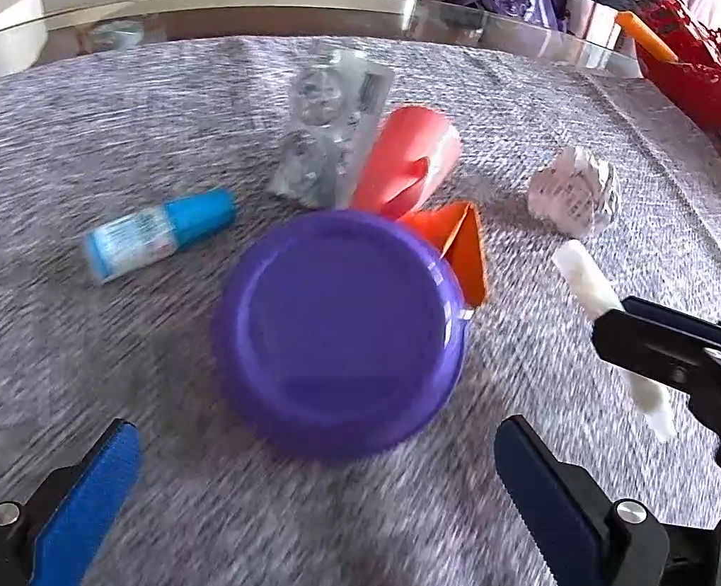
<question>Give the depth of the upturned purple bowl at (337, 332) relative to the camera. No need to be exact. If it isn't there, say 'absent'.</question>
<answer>11 centimetres</answer>
